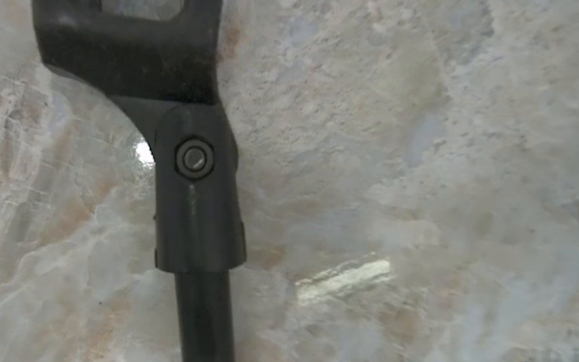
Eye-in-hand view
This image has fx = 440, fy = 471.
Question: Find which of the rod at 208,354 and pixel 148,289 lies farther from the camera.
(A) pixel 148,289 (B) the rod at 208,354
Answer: (A)

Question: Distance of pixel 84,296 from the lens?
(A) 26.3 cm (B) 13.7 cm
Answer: (B)

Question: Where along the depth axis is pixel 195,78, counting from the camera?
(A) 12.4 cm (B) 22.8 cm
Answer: (A)

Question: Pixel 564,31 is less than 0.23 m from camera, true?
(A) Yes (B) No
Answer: (A)

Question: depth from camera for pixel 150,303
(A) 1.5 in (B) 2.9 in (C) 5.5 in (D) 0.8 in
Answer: (C)

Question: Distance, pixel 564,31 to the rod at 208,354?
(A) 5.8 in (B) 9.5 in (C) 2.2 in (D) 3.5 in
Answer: (A)

